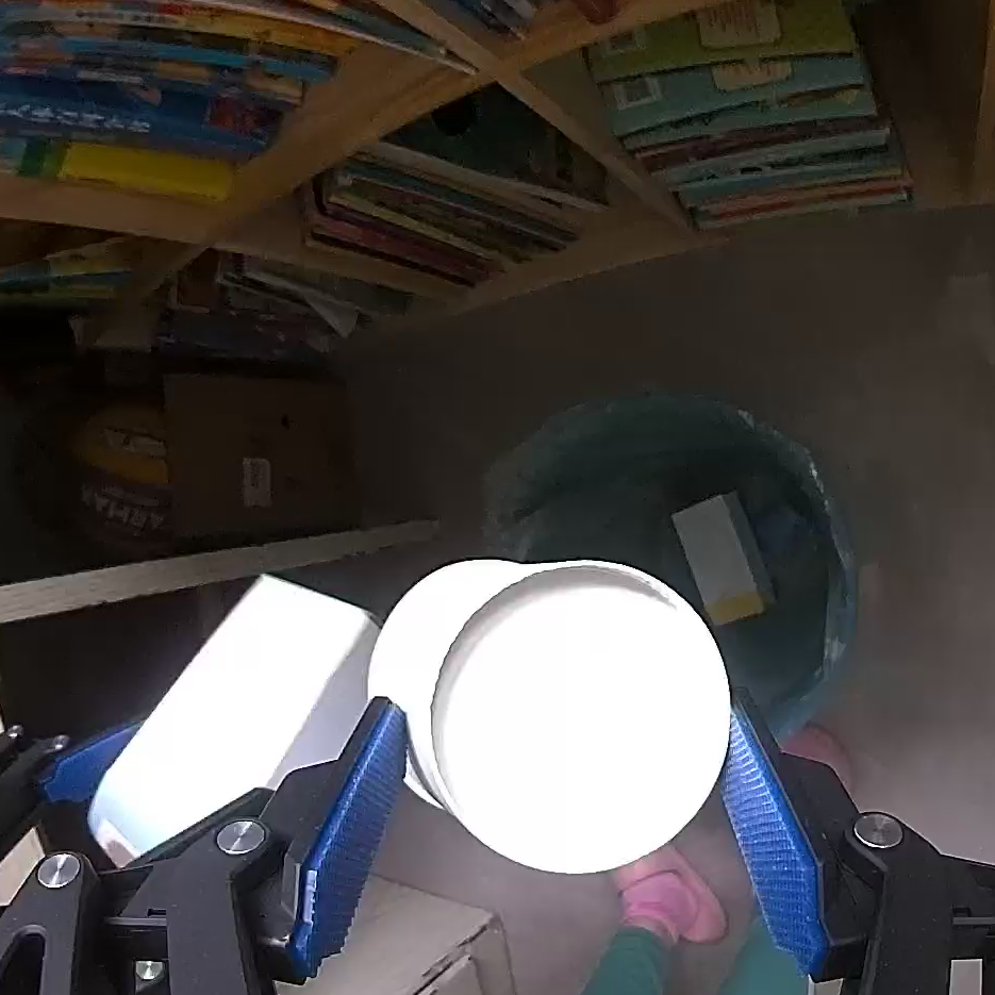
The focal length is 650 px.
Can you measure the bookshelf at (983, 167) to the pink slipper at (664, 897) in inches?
It comes to 31.2 inches.
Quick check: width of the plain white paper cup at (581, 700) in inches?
1.9 inches wide.
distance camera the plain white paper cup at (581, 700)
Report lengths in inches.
It's about 4.0 inches away.
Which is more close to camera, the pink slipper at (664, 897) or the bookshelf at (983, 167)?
The nearer one is the bookshelf.
